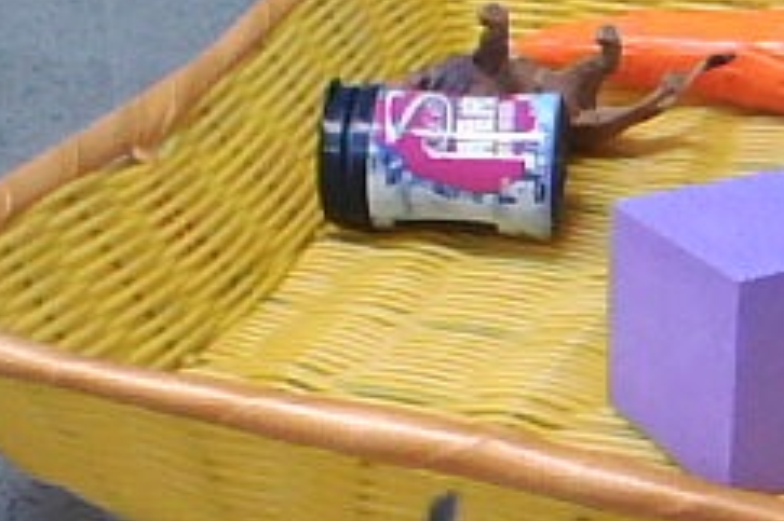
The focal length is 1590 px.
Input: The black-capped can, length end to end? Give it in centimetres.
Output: 7.8 centimeters
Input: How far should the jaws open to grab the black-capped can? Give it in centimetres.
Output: 4.2 centimeters
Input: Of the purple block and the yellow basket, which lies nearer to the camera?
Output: The purple block
